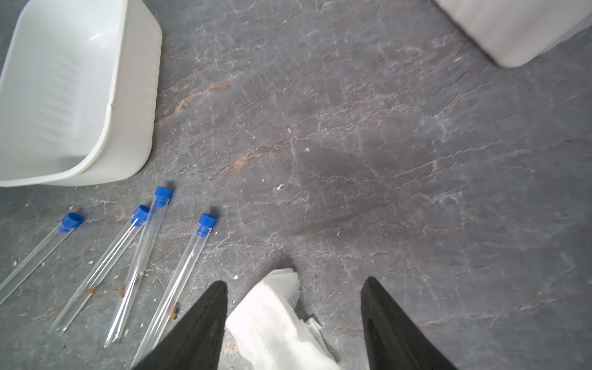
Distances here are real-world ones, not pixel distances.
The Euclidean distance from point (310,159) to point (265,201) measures 63 millimetres.
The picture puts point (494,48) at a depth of 193 millimetres.
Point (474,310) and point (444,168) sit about 112 millimetres from each other.
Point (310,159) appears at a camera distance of 220 millimetres.
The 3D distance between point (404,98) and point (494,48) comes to 83 millimetres.
